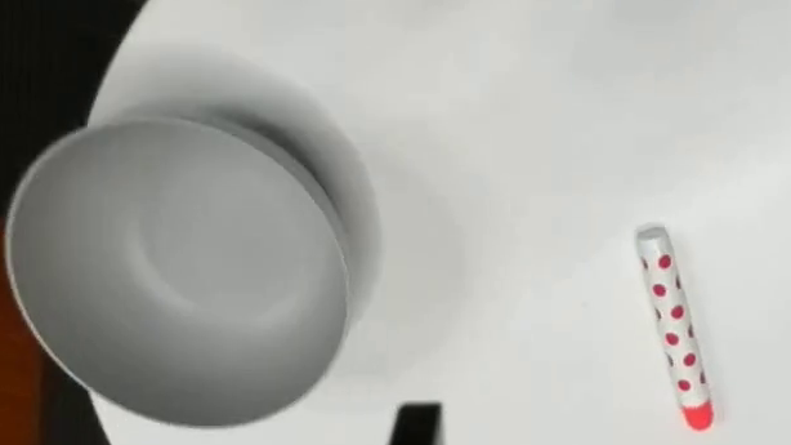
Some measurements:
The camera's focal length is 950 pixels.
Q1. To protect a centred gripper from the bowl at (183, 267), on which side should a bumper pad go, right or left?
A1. left

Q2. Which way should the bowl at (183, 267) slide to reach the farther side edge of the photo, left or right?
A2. right

